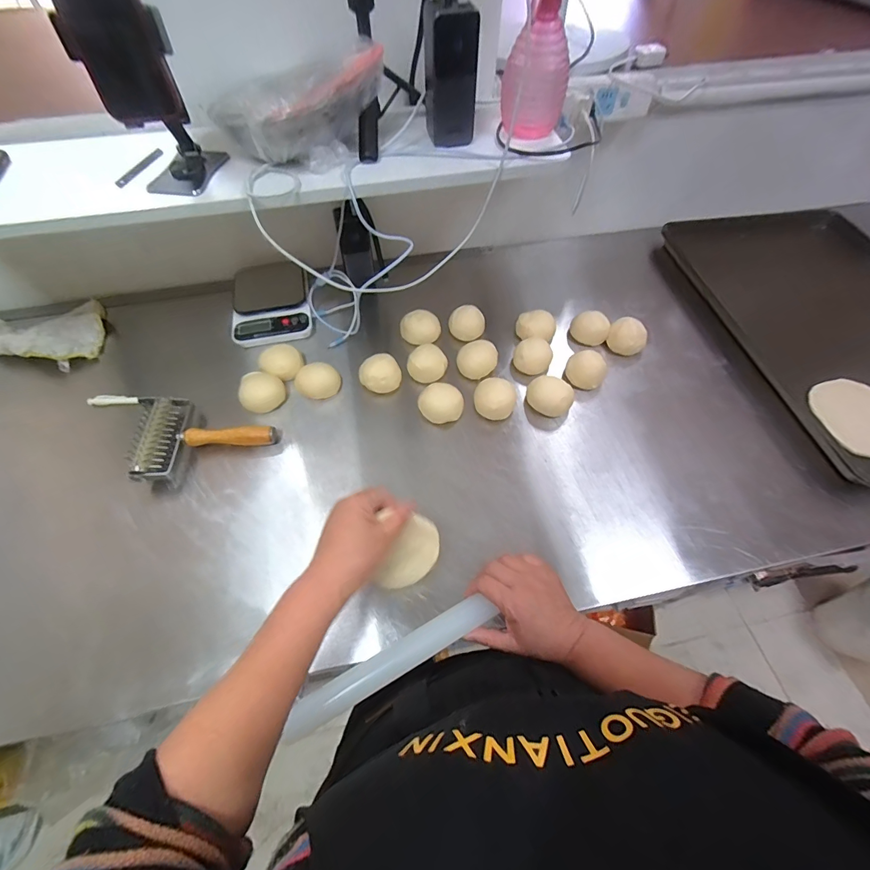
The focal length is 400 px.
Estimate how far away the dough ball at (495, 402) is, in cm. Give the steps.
Edges: (495, 376), (495, 421)
Physical size ~ 6.8 cm
Size in pixels = 421 - 376 = 45 px
Depth = focal length * physical size / size in pixels = 400 * 6.8 / 45 = 60.4 cm
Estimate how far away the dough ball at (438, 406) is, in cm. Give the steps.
Edges: (417, 403), (464, 403)
Physical size ~ 7.0 cm
Size in pixels = 464 - 417 = 47 px
Depth = focal length * physical size / size in pixels = 400 * 7.0 / 47 = 59.6 cm
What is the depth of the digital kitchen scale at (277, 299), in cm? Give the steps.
Edges: (273, 263), (273, 344)
Physical size ~ 14.2 cm
Size in pixels = 344 - 263 = 81 px
Depth = focal length * physical size / size in pixels = 400 * 14.2 / 81 = 70.1 cm
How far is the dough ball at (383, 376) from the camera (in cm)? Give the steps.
Edges: (358, 374), (402, 375)
Physical size ~ 6.9 cm
Size in pixels = sqrt((402 - 358)**2 + (375 - 374)**2) = 44 px
Depth = focal length * physical size / size in pixels = 400 * 6.9 / 44 = 62.7 cm
